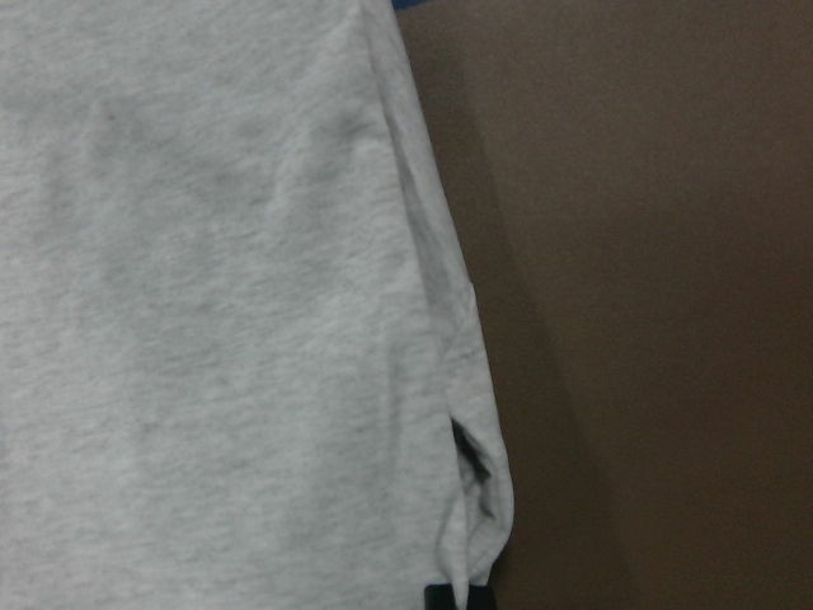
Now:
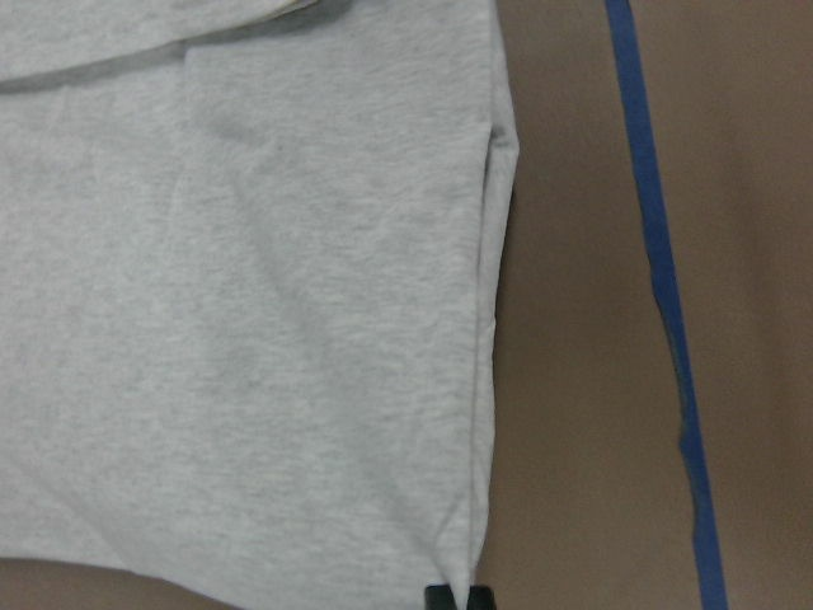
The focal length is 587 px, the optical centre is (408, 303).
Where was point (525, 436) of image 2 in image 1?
out of view
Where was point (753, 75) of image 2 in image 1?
out of view
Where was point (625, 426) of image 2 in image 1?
out of view
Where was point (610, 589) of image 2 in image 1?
out of view
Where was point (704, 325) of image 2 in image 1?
out of view
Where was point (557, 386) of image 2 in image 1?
out of view
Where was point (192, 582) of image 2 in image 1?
out of view
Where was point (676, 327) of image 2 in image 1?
out of view
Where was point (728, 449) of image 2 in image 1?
out of view
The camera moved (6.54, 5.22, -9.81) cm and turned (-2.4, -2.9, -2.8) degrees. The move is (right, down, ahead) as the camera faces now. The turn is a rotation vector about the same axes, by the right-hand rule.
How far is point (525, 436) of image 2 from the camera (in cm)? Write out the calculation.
In image 1: out of view, so can't triangulate
Depth ≈ 25.1 cm
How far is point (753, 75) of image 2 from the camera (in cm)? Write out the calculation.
In image 1: out of view, so can't triangulate
Depth ≈ 23.4 cm
